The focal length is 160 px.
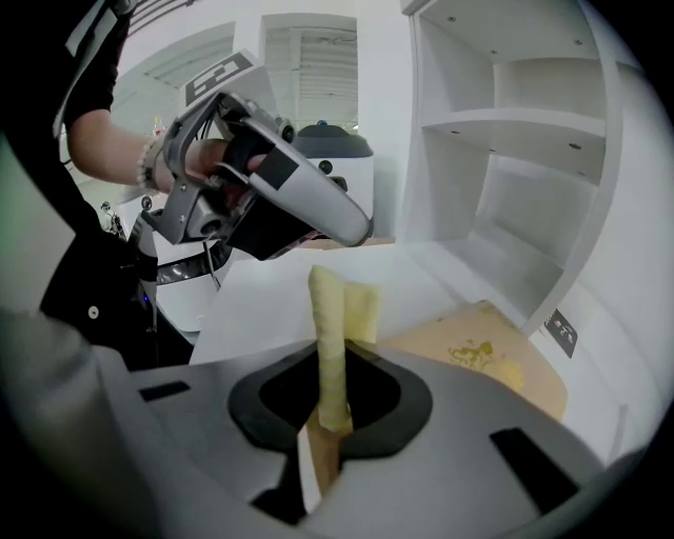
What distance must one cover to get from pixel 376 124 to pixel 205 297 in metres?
1.415

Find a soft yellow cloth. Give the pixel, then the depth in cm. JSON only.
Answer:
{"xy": [325, 305], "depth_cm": 9.3}

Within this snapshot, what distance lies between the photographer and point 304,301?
0.229m

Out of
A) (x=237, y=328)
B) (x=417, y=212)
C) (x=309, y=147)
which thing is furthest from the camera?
(x=309, y=147)

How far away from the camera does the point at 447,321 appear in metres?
0.132

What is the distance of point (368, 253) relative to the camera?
1.079 feet

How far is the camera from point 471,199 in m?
0.297

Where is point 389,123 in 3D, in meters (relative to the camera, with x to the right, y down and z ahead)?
(0.278, -0.736, 0.644)

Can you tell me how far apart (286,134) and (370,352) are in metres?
0.184

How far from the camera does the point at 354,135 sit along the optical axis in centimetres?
54.0

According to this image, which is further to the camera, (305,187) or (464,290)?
(464,290)

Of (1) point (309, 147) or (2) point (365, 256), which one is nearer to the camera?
(2) point (365, 256)

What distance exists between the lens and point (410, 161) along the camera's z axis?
24.9 cm

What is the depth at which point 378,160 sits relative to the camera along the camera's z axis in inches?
33.24

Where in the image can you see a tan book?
(494, 353)

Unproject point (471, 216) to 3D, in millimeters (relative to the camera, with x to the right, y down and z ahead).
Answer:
(347, -123, 325)

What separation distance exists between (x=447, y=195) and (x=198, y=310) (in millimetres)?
1201

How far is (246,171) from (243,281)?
0.813ft

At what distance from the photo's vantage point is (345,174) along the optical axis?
0.577m
